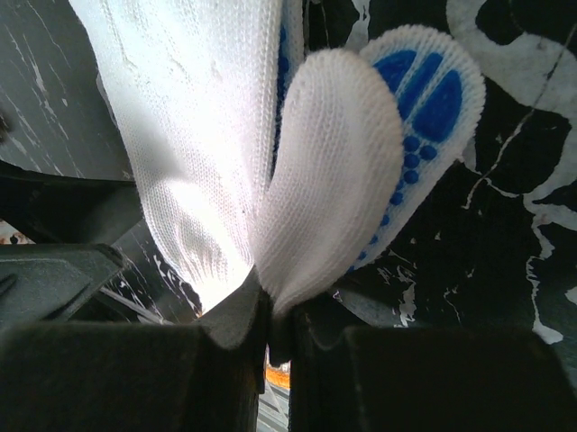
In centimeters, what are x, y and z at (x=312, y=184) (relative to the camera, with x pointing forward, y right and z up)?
(8.5, 0.6, 0.8)

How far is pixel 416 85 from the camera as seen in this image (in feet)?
0.238

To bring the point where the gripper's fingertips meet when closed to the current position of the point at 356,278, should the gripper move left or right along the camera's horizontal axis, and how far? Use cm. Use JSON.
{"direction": "right", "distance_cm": 2.8}

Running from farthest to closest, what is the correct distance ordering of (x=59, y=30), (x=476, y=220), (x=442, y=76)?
(x=59, y=30), (x=476, y=220), (x=442, y=76)

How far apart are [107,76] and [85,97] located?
0.064 m

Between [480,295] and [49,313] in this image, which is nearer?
[480,295]

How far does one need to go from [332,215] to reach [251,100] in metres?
0.037

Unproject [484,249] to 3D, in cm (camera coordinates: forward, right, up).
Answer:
(9.5, 5.3, -0.8)

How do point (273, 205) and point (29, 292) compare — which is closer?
point (273, 205)

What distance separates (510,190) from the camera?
0.083 m

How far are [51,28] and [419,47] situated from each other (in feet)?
0.604

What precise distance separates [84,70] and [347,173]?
16.4 cm

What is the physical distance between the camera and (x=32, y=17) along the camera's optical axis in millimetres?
177

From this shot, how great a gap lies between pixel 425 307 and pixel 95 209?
0.573 ft

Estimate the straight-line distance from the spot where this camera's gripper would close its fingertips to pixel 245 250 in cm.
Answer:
1.8

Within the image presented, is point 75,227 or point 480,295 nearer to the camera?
point 480,295

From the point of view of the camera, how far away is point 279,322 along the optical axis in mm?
95

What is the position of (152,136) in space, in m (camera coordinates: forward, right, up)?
(0.140, -0.054, 0.033)

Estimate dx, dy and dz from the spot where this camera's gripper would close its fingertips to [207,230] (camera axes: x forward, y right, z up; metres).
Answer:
(0.002, -0.032, 0.015)

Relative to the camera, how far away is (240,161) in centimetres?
11.1

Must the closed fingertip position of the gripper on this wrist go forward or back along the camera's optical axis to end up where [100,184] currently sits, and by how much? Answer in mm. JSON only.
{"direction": "forward", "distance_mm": 41}

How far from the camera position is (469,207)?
0.301 ft

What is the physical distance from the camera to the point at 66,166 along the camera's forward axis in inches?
10.44

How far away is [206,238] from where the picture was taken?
15.5 cm

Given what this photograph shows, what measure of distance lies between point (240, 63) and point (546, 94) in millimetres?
69

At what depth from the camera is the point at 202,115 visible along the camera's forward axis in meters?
0.117

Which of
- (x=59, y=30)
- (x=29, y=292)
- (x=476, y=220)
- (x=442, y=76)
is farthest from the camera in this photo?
(x=59, y=30)
